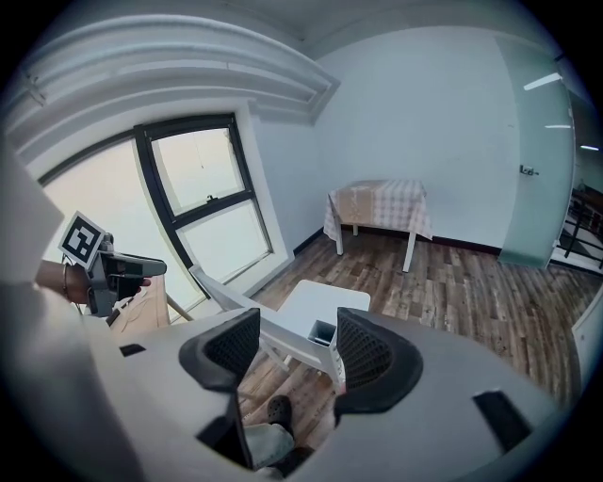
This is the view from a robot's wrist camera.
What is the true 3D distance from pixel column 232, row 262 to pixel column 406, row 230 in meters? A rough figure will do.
1.7 m
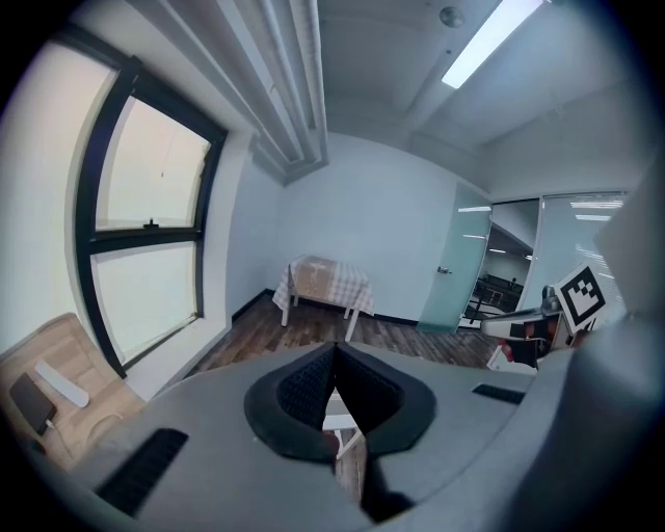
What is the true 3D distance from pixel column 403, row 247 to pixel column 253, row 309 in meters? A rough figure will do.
2.1 m
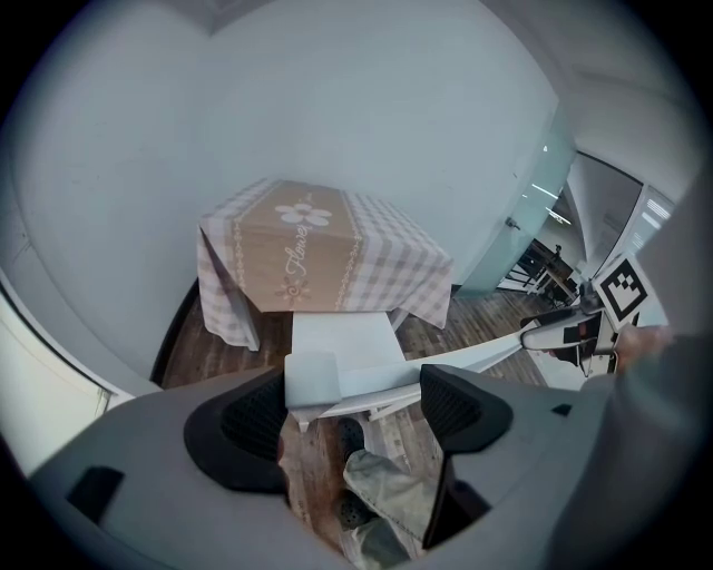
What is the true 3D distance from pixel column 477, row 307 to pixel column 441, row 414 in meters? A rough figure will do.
2.2 m
